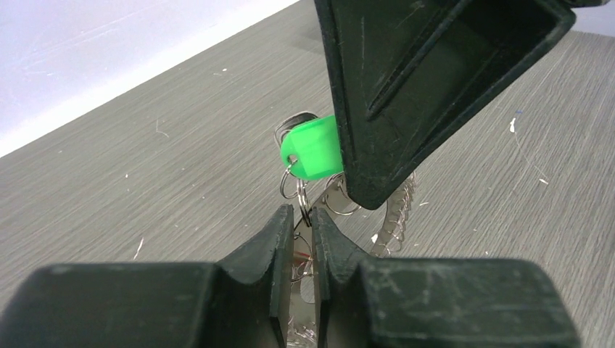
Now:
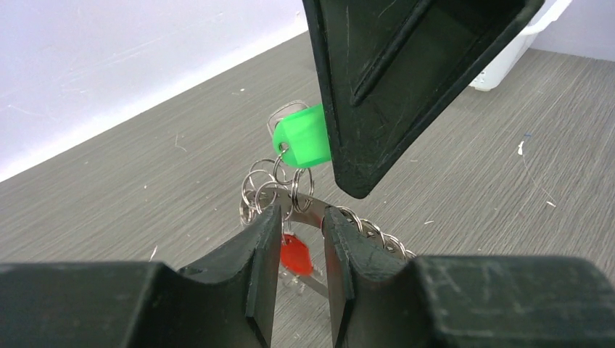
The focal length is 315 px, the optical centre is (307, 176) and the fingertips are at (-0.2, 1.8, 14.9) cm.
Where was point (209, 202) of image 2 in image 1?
[196, 190]
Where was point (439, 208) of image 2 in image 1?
[433, 189]
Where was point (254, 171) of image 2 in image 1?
[241, 156]
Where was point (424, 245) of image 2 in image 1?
[420, 227]
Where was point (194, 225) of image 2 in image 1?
[181, 215]
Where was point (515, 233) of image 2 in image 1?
[509, 212]
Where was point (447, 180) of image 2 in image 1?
[440, 160]
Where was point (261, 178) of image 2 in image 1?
[250, 163]
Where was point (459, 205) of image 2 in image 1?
[453, 185]
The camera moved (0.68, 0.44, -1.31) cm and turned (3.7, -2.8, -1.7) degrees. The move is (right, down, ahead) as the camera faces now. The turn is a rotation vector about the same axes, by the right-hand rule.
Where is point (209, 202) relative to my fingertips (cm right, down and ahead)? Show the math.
Same point in image 1: (196, 190)
Lens distortion: small
With the camera's turn undone = (196, 190) rotated by (-3.7, 2.8, 1.7) degrees = (212, 207)
Disparity in y = 207 - 202 = 5 px, too small to triangulate
Depth ~ 38.6 cm
Right of the camera = (x - centre x) * depth / focal length = (209 - 307) * 38.6 / 315 = -12.0 cm
Down from the camera = (y - centre y) * depth / focal length = (202 - 176) * 38.6 / 315 = 3.2 cm
Offset = (right, down, depth) - fingertips = (-12.0, 3.2, 38.6) - (-0.2, 1.8, 14.9) = (-11.8, 1.4, 23.7) cm
Between the fingers? no
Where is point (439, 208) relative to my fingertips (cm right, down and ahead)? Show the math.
Same point in image 1: (433, 189)
Lens distortion: small
With the camera's turn undone = (433, 189) rotated by (-3.7, 2.8, 1.7) degrees = (451, 214)
Disparity in x = 451 - 439 = 12 px
Pixels from centre = 451 - 307 = 144 px
Depth = (focal length * move right - pixels from centre * move ahead) / disparity = (315 * 0.68 - 144 * (-1.31)) / 12 = (214.2 - (-188.64)) / 12 = 402.84 / 12 = 33.6 cm
Right of the camera = (x - centre x) * depth / focal length = (439 - 307) * 33.6 / 315 = 14.1 cm
Down from the camera = (y - centre y) * depth / focal length = (208 - 176) * 33.6 / 315 = 3.4 cm
Offset = (right, down, depth) - fingertips = (14.1, 3.4, 33.6) - (-0.2, 1.8, 14.9) = (14.3, 1.6, 18.7) cm
Between the fingers? no
